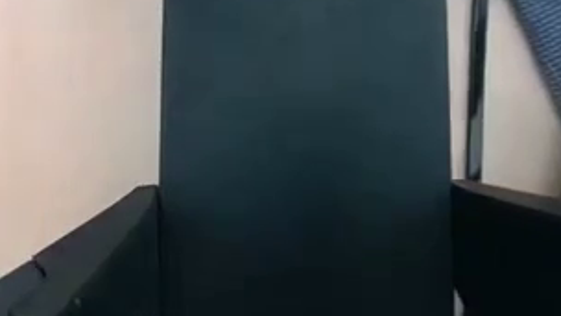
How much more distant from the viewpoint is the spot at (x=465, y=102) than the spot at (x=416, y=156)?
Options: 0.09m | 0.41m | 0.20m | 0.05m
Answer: 0.05m
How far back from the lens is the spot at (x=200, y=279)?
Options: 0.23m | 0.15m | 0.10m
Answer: 0.10m
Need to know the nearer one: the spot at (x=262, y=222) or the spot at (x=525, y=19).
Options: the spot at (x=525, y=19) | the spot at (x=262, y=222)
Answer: the spot at (x=262, y=222)
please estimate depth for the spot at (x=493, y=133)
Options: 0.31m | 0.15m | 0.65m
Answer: 0.15m
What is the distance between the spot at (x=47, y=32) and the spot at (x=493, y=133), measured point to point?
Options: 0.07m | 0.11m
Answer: 0.11m
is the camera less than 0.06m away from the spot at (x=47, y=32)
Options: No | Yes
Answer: No
